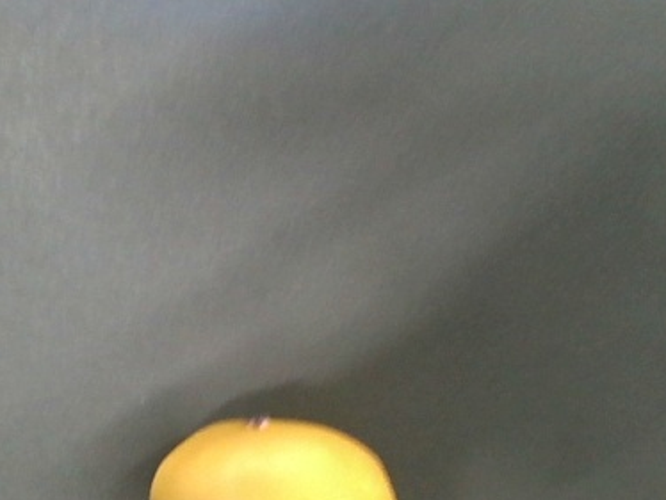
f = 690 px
<question>is pixel column 362, row 137 further away than 300 millimetres from cam</question>
<answer>no</answer>
<question>Depth estimate for pixel column 335, row 495, please. Roughly is fine.</question>
<answer>145 millimetres</answer>
<question>Need to know the nearer one: pixel column 592, row 479 or pixel column 138, row 130.</question>
<answer>pixel column 138, row 130</answer>
<question>Distance of pixel column 374, row 226 from the lens? Roughly is fine.</question>
<answer>159 millimetres</answer>
